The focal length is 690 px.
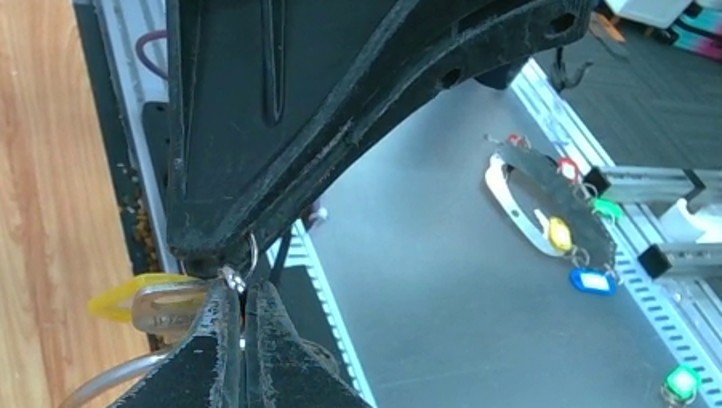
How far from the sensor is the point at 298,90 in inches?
6.13

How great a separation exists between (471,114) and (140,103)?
39.3 cm

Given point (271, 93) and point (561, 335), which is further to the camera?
point (561, 335)

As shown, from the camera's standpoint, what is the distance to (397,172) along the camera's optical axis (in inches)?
27.06

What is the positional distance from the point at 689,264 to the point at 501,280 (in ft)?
0.793

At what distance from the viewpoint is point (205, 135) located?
154 mm

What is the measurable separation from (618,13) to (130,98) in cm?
357.4

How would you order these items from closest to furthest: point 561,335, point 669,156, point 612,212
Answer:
point 561,335, point 612,212, point 669,156

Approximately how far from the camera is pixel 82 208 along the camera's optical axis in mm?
490

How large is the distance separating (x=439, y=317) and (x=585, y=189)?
306 millimetres

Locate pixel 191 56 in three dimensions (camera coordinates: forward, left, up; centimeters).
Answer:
(16.0, 4.0, 3.5)

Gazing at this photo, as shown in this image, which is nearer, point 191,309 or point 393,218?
point 191,309

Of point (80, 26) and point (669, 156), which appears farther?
point (669, 156)

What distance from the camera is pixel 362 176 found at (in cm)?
65.8

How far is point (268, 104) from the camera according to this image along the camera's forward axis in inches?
6.07

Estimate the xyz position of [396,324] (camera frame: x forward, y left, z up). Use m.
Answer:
(0.555, -0.026, -0.094)

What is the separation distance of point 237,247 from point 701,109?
12.355 ft

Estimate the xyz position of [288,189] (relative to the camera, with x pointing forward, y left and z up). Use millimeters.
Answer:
(152, 16, 3)

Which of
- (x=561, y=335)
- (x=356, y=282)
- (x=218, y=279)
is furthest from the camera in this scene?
(x=561, y=335)

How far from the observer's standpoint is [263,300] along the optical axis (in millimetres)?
126

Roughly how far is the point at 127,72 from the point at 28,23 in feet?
0.338

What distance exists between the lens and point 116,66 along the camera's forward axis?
61.3 centimetres

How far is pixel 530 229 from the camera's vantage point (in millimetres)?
714
